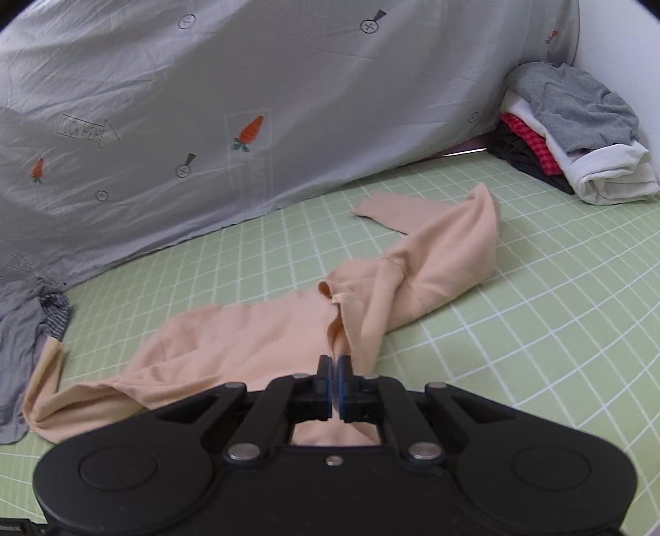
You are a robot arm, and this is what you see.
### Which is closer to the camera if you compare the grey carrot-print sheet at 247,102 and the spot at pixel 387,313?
Going with the spot at pixel 387,313.

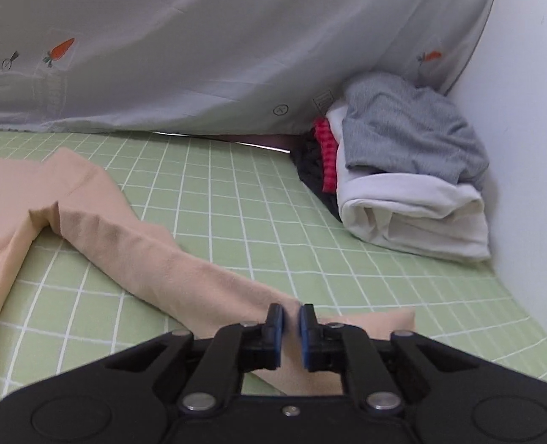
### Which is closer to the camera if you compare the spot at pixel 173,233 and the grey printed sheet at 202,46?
Going with the spot at pixel 173,233.

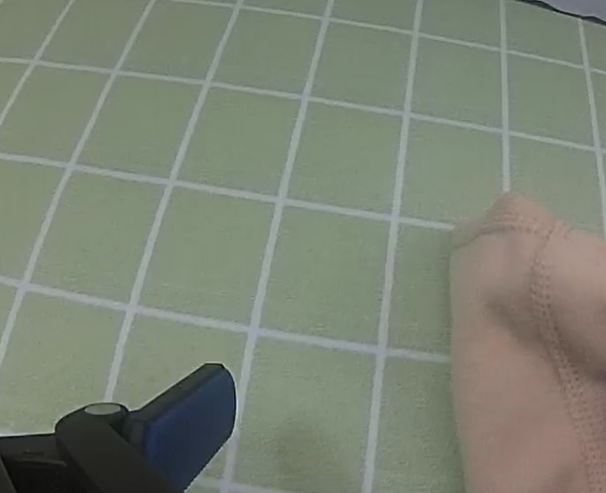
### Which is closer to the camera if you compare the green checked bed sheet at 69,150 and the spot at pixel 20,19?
Going with the green checked bed sheet at 69,150.

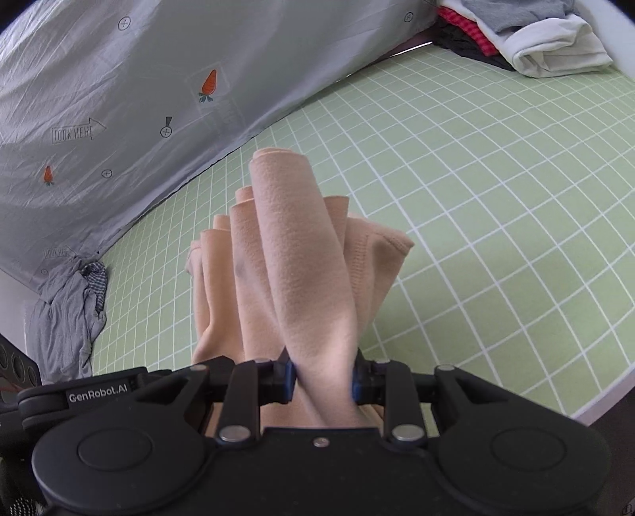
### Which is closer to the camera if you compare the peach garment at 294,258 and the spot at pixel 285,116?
Going with the peach garment at 294,258.

